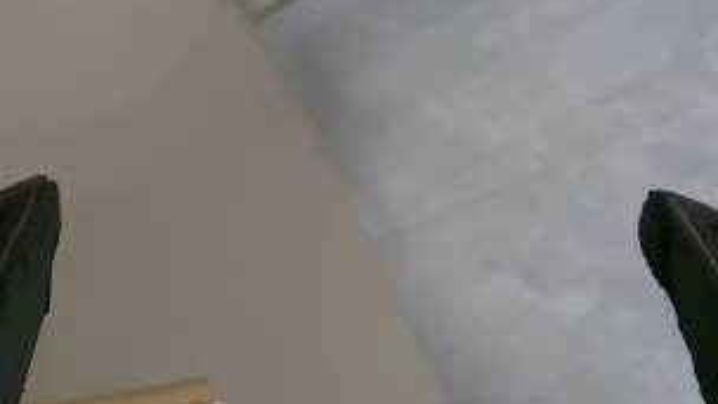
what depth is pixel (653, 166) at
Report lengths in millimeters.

719 millimeters.

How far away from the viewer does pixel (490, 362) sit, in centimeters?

73.0 centimeters.

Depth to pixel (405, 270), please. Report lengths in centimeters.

77.0 centimeters.

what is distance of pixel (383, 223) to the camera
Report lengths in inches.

30.9 inches.

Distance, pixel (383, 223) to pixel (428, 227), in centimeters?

4.7 centimeters.

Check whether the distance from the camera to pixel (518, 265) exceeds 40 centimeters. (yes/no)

Yes.

